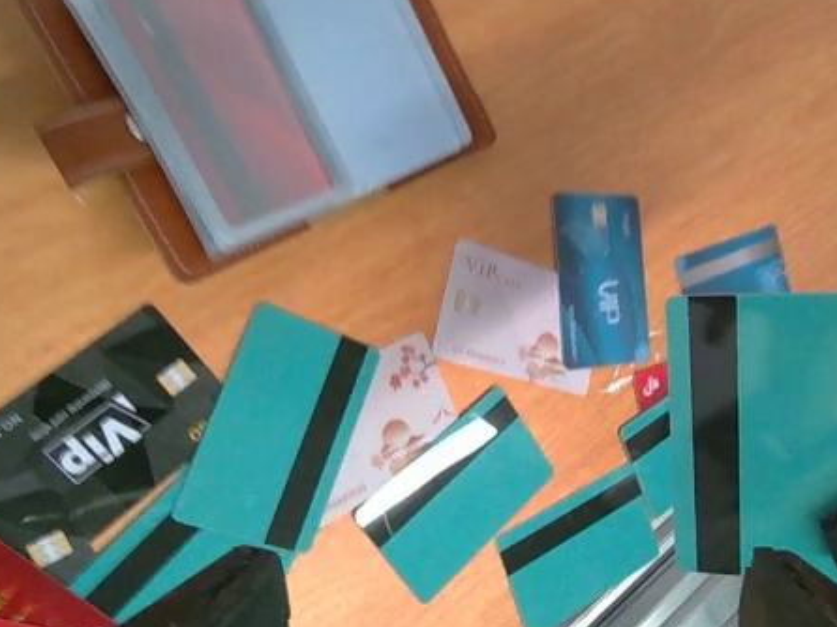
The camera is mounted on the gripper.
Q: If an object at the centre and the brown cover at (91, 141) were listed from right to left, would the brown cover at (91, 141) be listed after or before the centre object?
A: After.
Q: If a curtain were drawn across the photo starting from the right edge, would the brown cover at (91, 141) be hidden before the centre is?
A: No.
